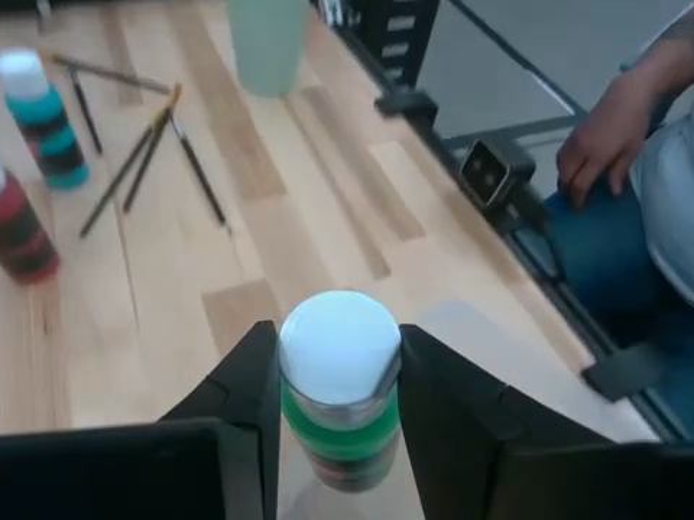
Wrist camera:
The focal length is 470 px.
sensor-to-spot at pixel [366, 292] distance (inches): 12.9
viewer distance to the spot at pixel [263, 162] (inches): 15.5
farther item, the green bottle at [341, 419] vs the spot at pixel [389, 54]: spot at pixel [389, 54]
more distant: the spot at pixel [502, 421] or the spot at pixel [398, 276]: spot at pixel [398, 276]
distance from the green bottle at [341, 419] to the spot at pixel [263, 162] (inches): 12.8
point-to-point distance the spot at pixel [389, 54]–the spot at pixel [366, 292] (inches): 21.1
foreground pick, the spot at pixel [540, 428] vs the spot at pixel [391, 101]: spot at pixel [540, 428]
